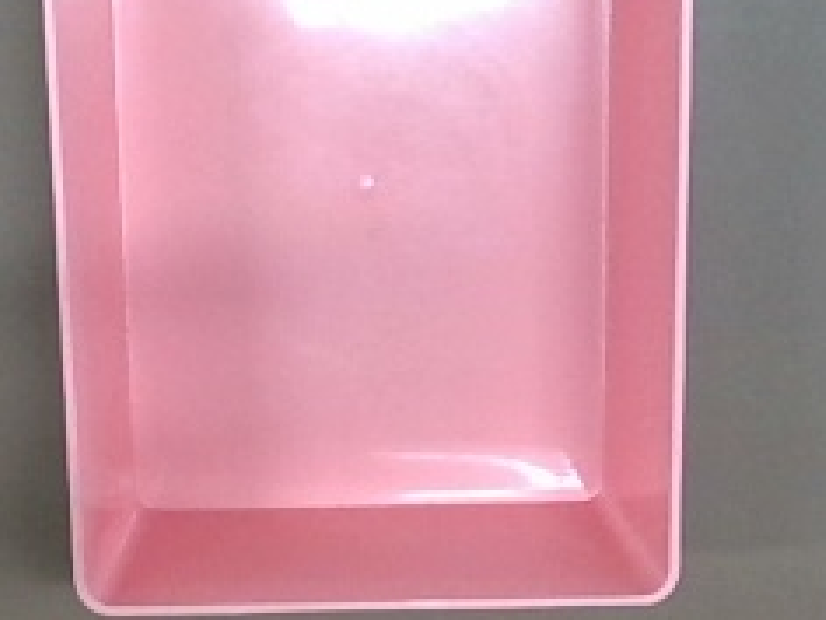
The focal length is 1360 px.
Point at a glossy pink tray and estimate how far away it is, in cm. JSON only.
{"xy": [365, 15], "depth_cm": 59.7}
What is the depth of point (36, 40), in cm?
60.2
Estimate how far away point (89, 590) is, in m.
0.544
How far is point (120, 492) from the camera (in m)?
0.604
